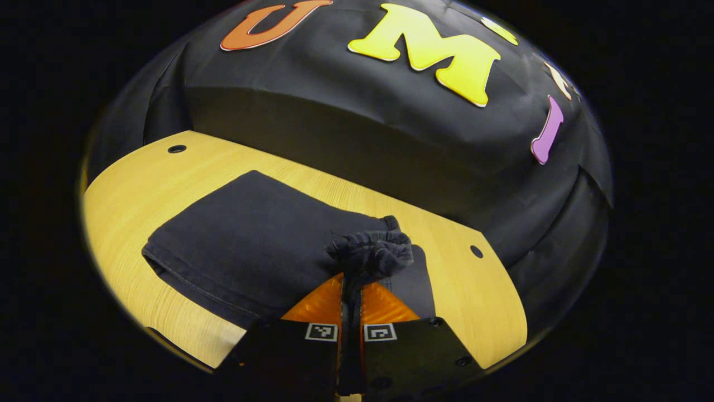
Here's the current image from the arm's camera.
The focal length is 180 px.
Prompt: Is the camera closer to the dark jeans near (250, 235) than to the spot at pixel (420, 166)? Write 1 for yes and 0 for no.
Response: 1

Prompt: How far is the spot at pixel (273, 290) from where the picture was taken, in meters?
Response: 0.123 m.

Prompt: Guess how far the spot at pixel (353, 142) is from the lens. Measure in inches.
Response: 13.8 in.

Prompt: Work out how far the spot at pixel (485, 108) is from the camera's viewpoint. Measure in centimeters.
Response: 27.5 cm.

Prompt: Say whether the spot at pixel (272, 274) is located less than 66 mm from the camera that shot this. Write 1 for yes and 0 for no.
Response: 0

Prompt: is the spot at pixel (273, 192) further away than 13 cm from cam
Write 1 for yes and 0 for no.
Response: 1

